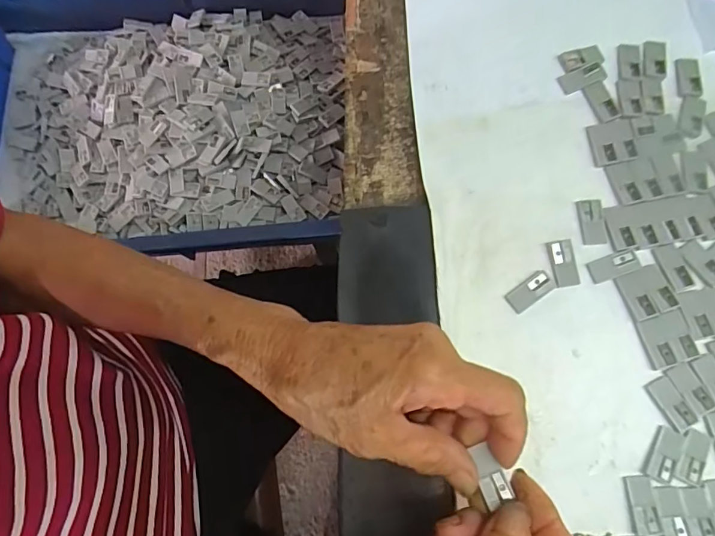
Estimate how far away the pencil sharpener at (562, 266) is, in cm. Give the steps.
Endpoints: (557, 240), (568, 286)
Actual size ~ 2.8 cm
Size in pixels = sqrt((568 - 557)**2 + (286 - 240)**2) = 47 px
Focal length ~ 480 px
Depth = focal length * actual size / size in pixels = 480 * 2.8 / 47 = 28.6 cm
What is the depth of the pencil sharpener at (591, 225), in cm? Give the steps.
Endpoints: (587, 199), (596, 245)
Actual size ~ 2.8 cm
Size in pixels = sqrt((596 - 587)**2 + (245 - 199)**2) = 47 px
Depth = focal length * actual size / size in pixels = 480 * 2.8 / 47 = 28.6 cm
